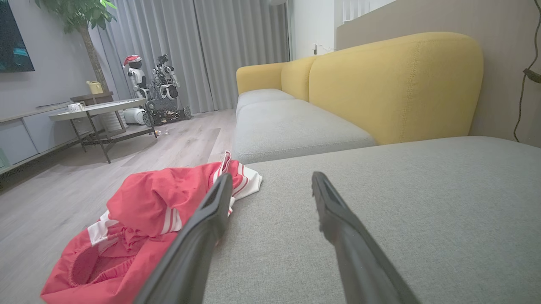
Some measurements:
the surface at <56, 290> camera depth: 23 cm
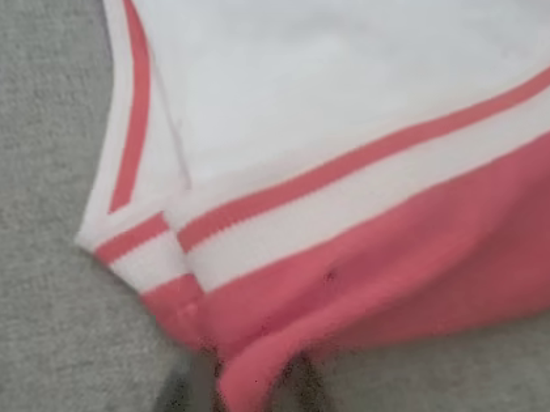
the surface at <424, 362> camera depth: 11 cm
